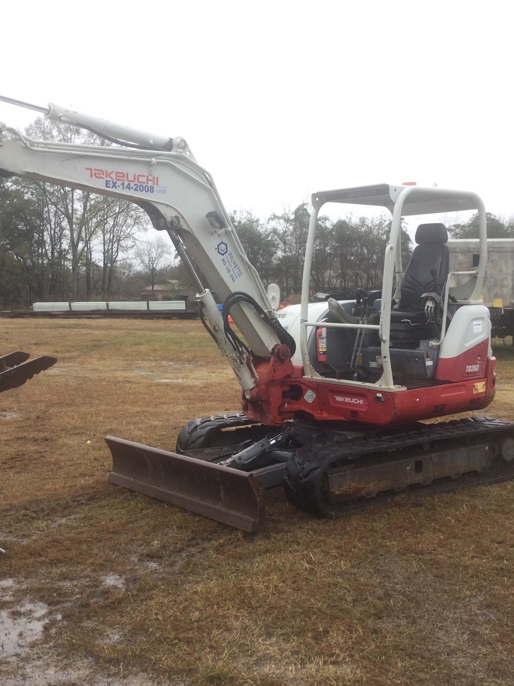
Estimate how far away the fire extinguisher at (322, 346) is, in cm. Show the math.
Opposite edges: (321, 326), (321, 361)
True span: about 30.6 cm
Span in the image = 361 - 326 = 35 px
Focal length: about 750 px
Distance from the camera = focal length * true span / span in the image = 750 * 30.6 / 35 = 655.7 cm
